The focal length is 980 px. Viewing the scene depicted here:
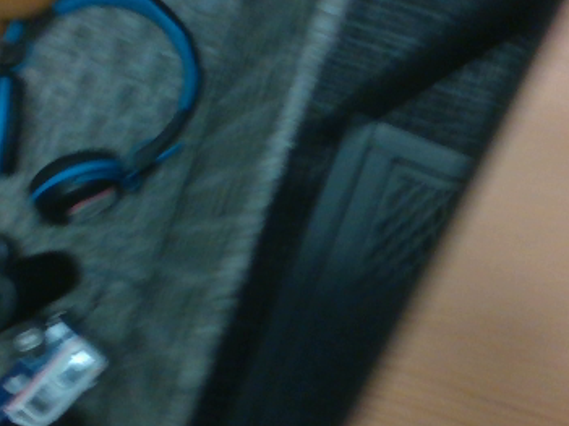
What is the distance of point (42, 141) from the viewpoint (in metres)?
0.436

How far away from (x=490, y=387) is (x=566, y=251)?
0.147 feet

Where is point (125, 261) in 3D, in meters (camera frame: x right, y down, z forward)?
(-0.072, 0.022, 0.444)

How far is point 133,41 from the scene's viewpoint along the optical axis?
0.443m

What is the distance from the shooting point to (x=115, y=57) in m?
0.442

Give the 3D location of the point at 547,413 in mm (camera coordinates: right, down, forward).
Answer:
(75, 58, 282)

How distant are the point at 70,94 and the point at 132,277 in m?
0.086

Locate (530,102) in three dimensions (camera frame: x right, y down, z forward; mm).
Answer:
(71, -32, 284)

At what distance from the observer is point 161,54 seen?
1.460 feet

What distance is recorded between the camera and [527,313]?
0.924ft

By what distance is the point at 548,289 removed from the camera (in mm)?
283

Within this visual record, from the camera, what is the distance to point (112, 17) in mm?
441

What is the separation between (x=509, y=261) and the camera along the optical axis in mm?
282

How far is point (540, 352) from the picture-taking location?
0.925ft
